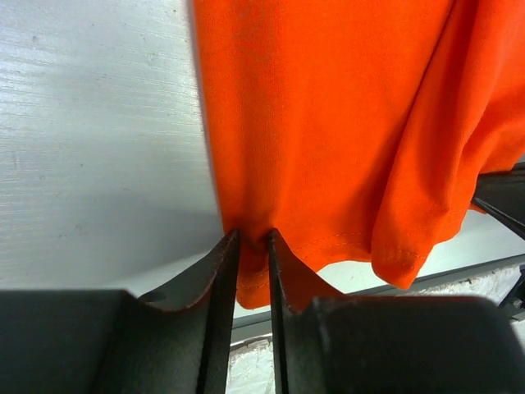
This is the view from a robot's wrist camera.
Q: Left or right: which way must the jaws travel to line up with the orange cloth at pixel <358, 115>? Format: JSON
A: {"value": "right"}
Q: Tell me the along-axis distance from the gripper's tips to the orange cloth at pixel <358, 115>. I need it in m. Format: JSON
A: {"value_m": 0.043}
